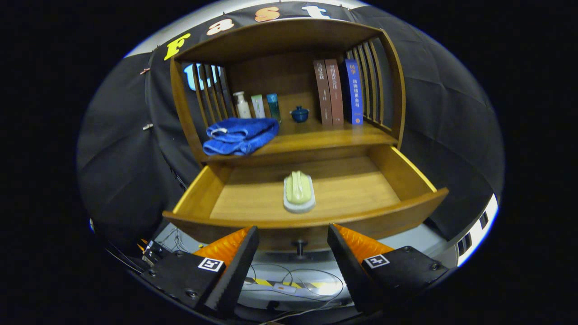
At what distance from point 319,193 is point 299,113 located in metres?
0.324

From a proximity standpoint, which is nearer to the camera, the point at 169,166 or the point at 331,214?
the point at 331,214

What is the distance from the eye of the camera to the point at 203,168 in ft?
1.169

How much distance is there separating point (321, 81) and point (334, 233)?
466 millimetres

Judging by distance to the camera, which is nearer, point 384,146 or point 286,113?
point 384,146

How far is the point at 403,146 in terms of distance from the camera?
74.6 centimetres

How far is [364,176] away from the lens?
38.7 cm

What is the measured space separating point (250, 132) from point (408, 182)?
1.292 ft

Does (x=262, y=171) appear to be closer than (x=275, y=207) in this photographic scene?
No

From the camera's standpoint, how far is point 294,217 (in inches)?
12.36

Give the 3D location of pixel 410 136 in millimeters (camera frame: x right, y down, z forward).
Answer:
(715, -226, 665)

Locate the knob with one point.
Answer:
(298, 246)

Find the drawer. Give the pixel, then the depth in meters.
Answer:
(408,174), 0.244 meters

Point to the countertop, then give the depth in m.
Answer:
(325, 135), 0.387 m

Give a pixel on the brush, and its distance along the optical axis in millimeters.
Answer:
(298,192), 337 millimeters

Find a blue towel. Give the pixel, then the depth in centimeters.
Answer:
(239,135), 35.8 centimeters

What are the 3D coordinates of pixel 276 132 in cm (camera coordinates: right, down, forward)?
(-4.9, -12.7, 44.1)

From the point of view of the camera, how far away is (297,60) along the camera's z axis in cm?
45.3

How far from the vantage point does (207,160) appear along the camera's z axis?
0.351 meters

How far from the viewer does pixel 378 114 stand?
0.368 metres

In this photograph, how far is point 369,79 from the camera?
0.347 m

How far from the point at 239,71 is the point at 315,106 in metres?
0.394
